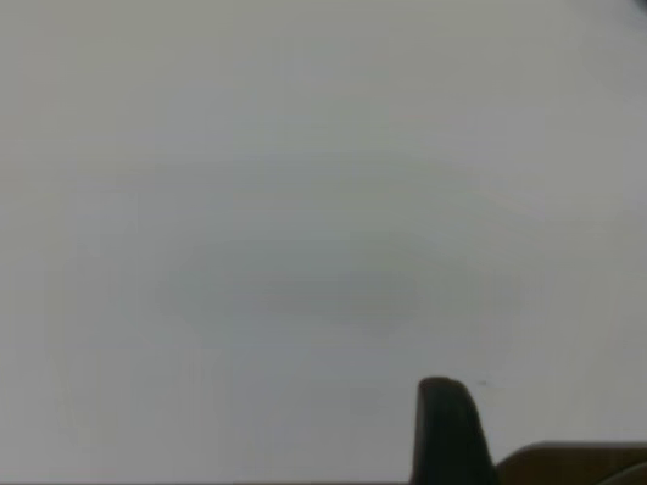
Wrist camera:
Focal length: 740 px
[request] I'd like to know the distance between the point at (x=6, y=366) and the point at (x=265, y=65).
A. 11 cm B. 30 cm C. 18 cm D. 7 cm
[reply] B. 30 cm
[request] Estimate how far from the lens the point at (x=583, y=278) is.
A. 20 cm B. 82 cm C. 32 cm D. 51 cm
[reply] D. 51 cm
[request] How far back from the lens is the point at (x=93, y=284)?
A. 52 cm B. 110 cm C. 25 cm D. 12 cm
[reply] A. 52 cm
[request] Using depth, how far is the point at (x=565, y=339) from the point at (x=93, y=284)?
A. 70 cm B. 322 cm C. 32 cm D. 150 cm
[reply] C. 32 cm
